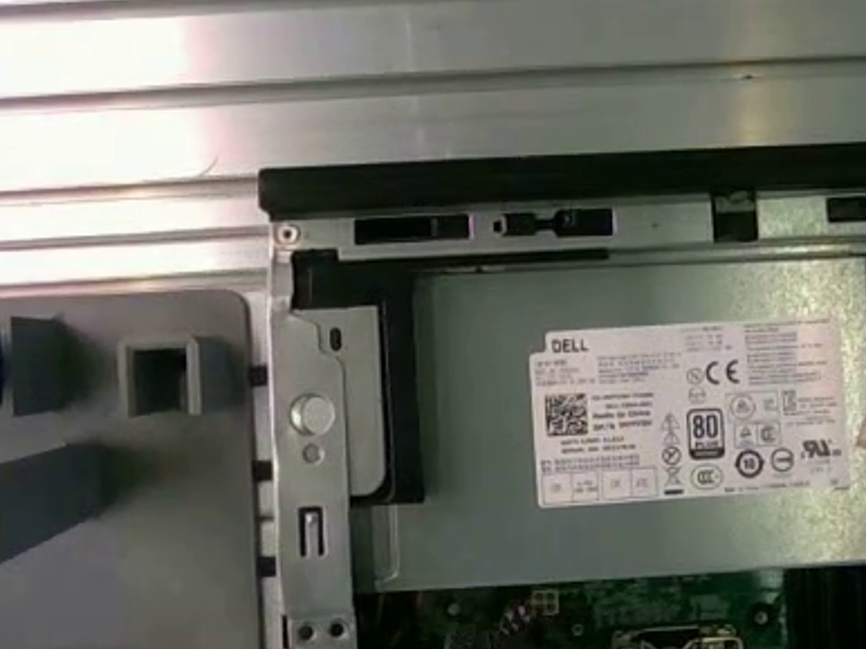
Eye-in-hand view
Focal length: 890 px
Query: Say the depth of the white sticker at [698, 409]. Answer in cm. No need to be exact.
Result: 22 cm
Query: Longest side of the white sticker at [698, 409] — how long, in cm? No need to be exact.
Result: 8 cm
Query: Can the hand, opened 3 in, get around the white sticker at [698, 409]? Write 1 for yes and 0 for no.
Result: 1
